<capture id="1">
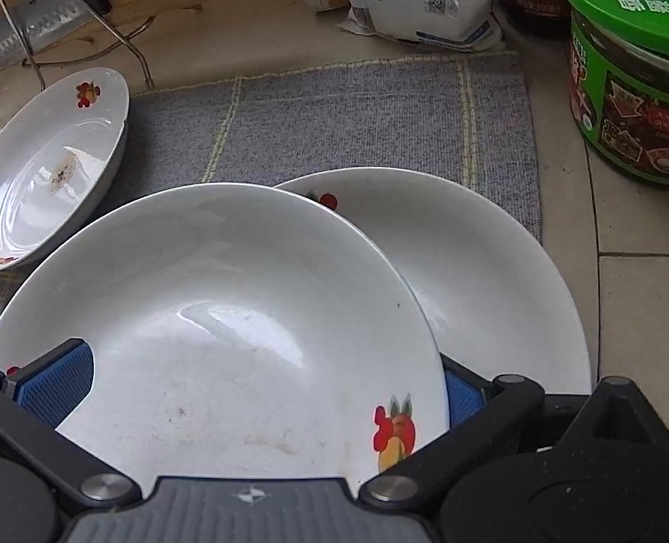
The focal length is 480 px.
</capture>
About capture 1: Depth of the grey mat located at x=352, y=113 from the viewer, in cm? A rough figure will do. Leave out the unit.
25
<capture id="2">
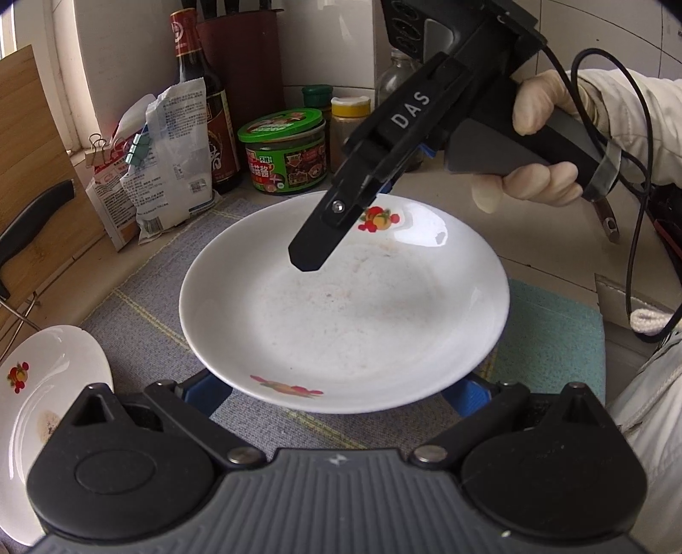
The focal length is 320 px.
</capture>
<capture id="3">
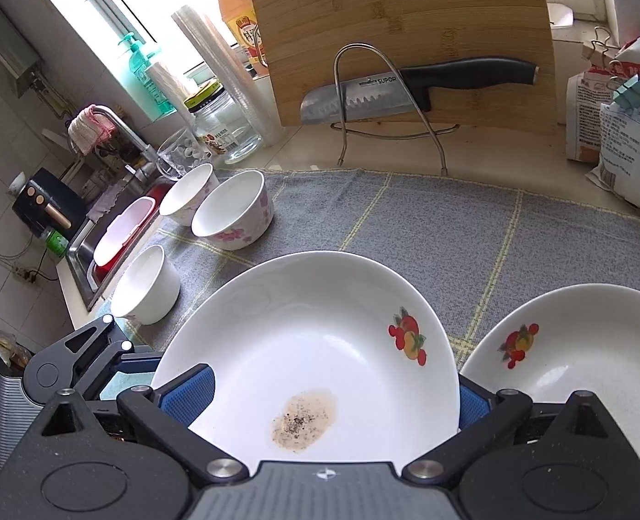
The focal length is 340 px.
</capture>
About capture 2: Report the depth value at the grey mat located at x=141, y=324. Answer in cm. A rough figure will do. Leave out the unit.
23
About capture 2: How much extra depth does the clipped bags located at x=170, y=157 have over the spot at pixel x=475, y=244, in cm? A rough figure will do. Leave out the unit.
12
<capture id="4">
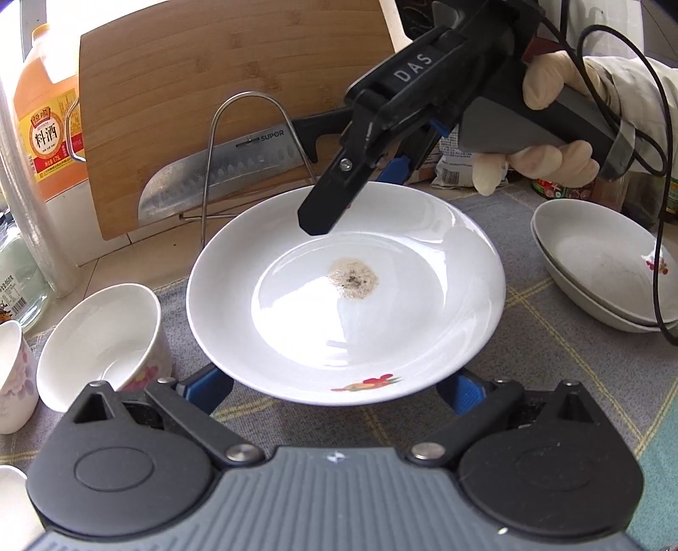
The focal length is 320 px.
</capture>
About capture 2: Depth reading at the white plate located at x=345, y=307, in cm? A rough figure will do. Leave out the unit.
17
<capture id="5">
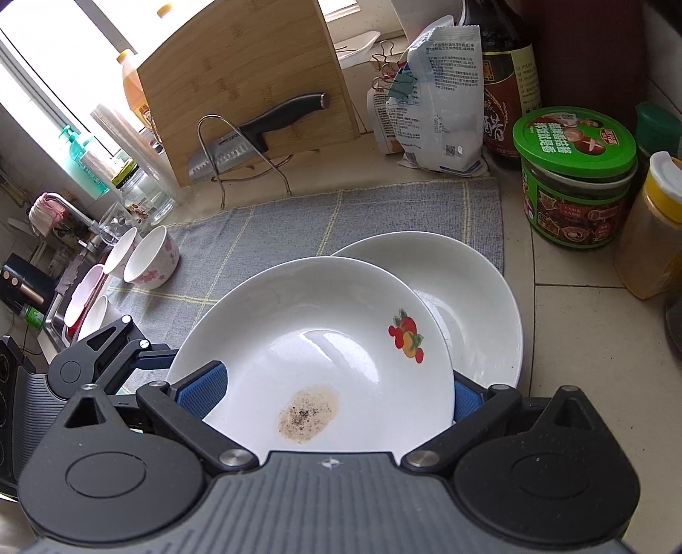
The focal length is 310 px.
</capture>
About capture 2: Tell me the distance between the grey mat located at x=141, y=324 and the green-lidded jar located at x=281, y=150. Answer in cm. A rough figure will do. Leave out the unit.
22
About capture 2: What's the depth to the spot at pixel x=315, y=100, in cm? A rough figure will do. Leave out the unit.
35
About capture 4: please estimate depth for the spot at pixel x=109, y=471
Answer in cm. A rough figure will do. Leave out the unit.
4
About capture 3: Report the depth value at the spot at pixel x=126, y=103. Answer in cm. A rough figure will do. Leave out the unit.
87
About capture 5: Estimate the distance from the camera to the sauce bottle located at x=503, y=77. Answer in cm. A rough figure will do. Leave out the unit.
18
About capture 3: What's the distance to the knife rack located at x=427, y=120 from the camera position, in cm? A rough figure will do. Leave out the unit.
31
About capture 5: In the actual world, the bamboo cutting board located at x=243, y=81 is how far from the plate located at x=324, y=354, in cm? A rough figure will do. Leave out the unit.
35
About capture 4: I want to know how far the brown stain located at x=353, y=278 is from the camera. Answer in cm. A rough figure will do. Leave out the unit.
19
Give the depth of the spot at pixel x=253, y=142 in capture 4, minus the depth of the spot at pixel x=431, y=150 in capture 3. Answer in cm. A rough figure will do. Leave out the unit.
-10
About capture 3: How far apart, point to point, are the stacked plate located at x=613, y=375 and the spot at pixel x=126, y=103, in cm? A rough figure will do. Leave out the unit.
122
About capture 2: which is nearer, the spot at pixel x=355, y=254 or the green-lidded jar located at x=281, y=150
spot at pixel x=355, y=254
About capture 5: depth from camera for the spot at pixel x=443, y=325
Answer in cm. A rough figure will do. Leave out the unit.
21
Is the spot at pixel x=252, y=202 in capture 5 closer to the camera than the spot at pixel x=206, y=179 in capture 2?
No
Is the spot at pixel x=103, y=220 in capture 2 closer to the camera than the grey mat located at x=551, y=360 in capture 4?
No
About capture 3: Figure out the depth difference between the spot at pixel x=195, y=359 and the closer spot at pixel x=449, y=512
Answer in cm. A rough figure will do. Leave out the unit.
14
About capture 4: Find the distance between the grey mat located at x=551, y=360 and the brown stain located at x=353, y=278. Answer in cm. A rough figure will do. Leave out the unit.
15
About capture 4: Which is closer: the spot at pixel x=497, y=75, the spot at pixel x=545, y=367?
spot at pixel x=497, y=75
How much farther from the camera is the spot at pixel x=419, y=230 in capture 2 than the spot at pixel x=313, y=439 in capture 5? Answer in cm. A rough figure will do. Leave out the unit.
6
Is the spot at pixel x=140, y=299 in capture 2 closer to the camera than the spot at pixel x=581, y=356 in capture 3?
No
